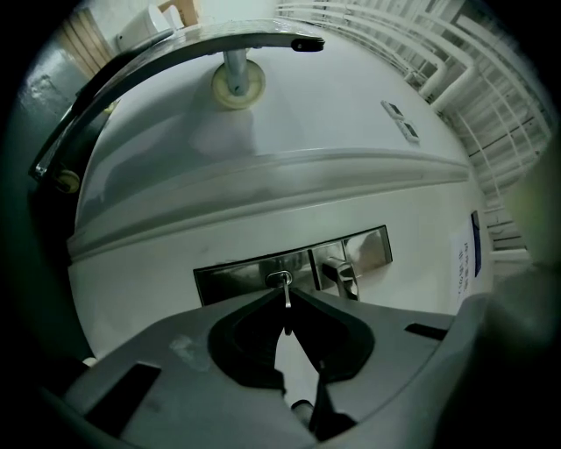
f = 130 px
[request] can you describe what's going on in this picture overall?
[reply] it's a fisheye close-up of a big white panel that looks like a door, with a long shiny metal plate and some metal hardware on it. a grey gripper with black fingers reaches in from the bottom toward the plate. there's a curved bar near the top left and white wire racking at the top right.
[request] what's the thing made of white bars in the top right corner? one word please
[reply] rack
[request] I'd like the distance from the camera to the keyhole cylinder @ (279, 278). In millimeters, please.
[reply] Maybe 171 millimetres.
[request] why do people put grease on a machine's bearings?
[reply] to cut friction and wear
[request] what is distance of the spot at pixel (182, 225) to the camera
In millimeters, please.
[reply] Depth: 187 millimetres.
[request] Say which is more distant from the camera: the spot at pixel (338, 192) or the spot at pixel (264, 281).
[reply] That would be the spot at pixel (338, 192).
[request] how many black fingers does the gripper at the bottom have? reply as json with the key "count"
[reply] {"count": 2}
